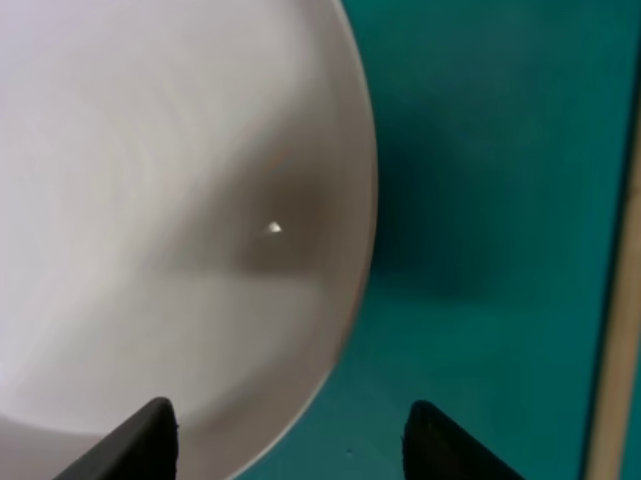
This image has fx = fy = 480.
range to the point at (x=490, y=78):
5 in
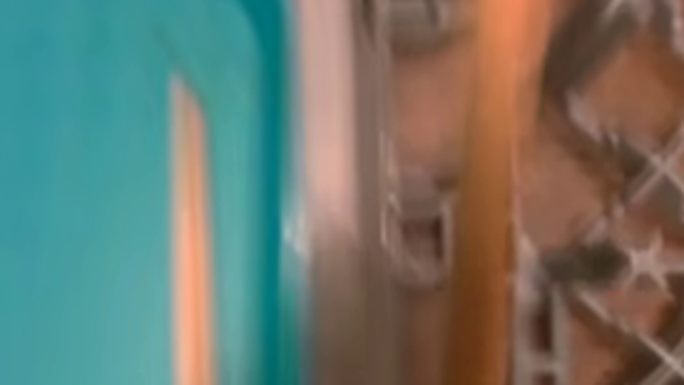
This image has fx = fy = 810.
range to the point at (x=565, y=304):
9 in
